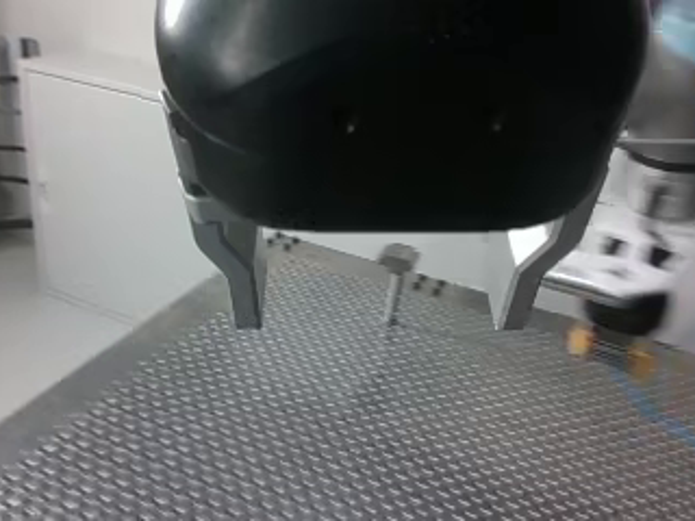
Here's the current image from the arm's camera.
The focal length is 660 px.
Between pixel <70, 170> and pixel <596, 313>, the one that comes first in depth is pixel <596, 313>.
Between pixel <298, 498> and pixel <652, 404>, the one that comes first in depth is pixel <298, 498>.
Between pixel <287, 239> and pixel <617, 294>, the one that comes first in depth is pixel <617, 294>.
Pixel <596, 313> lies at a distance from pixel <70, 170> of about 1.58 meters.
The estimated depth of pixel <133, 411> from the camera is 0.64 meters.
The Euclidean distance from pixel <652, 404> to pixel <298, 498> measures 0.44 meters.
